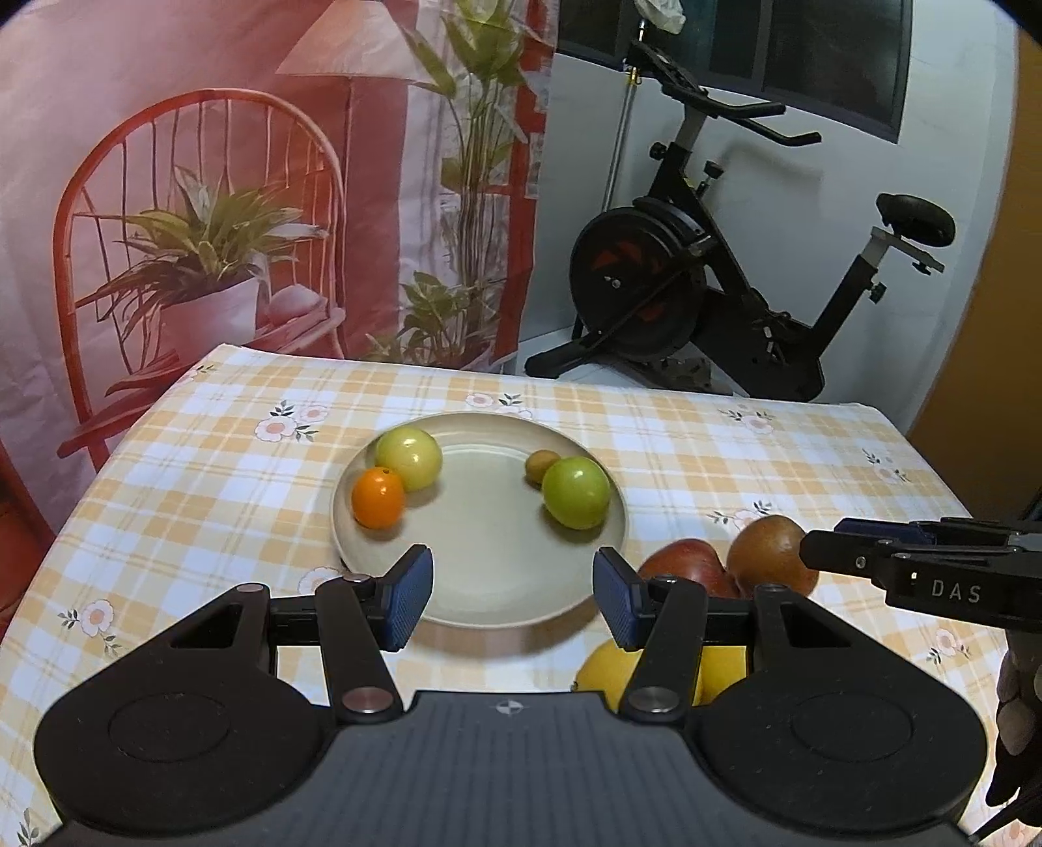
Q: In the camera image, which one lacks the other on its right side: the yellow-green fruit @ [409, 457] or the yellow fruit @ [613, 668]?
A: the yellow fruit
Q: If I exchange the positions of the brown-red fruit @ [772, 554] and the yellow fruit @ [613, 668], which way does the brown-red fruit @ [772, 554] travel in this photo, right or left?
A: left
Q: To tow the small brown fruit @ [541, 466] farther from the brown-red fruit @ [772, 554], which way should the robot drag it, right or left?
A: left
